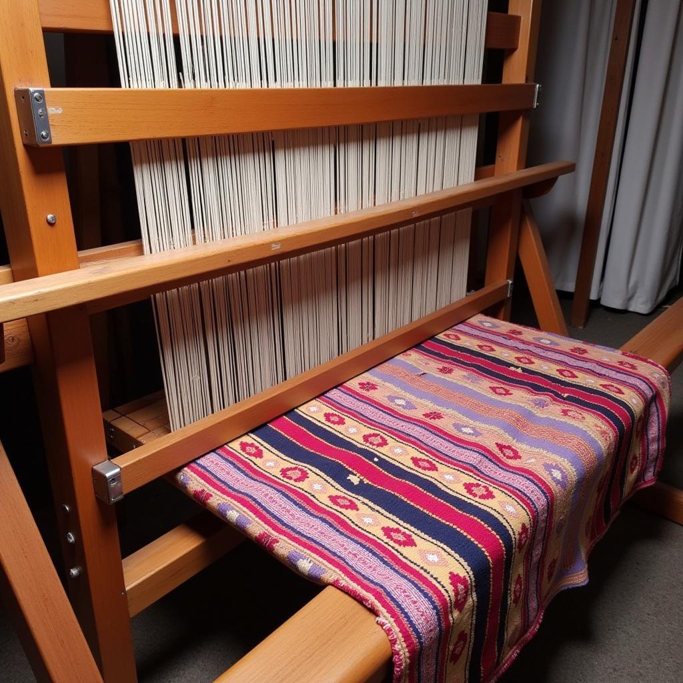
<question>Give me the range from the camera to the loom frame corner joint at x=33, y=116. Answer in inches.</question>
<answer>59.5in.</answer>
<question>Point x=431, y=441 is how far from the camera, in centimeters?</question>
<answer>200.8cm.</answer>
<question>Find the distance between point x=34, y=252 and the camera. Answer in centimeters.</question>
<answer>159.6cm.</answer>
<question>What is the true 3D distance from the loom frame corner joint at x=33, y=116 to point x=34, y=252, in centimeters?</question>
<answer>21.3cm.</answer>
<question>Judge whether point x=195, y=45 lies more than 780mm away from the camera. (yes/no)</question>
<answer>Yes.</answer>
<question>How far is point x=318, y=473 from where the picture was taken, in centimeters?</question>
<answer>189.6cm.</answer>
